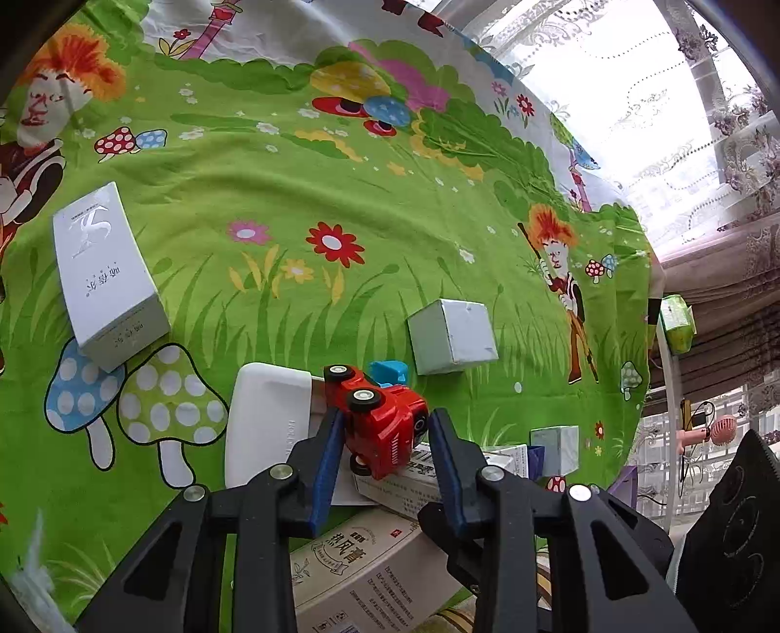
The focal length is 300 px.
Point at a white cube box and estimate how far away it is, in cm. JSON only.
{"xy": [451, 332], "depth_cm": 17.1}
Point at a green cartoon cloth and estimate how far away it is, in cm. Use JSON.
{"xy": [318, 170], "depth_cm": 20.3}
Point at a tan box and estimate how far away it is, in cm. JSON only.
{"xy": [375, 574], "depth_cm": 9.2}
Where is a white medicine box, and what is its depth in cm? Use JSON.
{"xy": [131, 304], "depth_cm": 8.4}
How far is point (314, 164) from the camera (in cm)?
20.3
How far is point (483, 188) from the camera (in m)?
0.319
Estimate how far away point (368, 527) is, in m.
0.122
